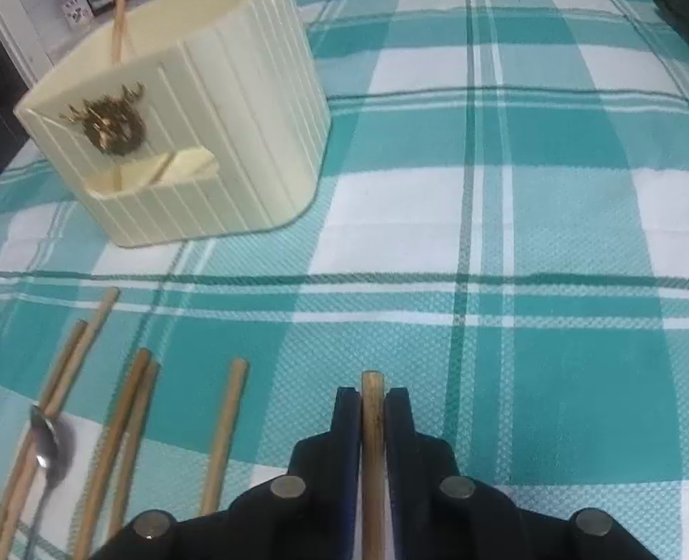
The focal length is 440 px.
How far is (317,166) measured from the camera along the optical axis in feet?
0.86

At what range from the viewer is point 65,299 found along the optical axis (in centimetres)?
27.0

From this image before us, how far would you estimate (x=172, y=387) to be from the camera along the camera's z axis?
207mm

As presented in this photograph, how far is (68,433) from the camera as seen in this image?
203mm

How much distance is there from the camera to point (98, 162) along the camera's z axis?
0.21 metres

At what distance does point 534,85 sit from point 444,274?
0.607 feet

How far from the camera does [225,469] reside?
176 mm

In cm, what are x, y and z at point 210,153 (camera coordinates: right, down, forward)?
(-6.8, -6.3, 20.8)

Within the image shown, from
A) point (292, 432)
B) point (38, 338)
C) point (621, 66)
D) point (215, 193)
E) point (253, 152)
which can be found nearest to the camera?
point (292, 432)

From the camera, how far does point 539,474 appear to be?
0.14 metres

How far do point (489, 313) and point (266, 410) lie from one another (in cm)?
10.8

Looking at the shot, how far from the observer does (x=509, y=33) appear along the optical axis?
0.34 m

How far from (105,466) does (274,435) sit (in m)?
0.09

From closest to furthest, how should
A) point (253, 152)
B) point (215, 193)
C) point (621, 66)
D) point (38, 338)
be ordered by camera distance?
point (253, 152)
point (215, 193)
point (38, 338)
point (621, 66)

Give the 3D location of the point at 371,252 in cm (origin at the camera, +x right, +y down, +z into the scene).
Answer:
(1.4, -1.4, 22.6)

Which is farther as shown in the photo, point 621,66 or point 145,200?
point 621,66

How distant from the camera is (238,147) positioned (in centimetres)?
20.5

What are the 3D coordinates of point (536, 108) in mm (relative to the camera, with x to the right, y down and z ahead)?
(130, -118, 266)

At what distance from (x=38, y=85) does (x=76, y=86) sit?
0.269 ft

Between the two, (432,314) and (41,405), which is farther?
(41,405)

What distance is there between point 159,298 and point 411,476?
0.685ft

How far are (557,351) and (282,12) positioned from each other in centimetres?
22.1

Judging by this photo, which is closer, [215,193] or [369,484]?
[369,484]
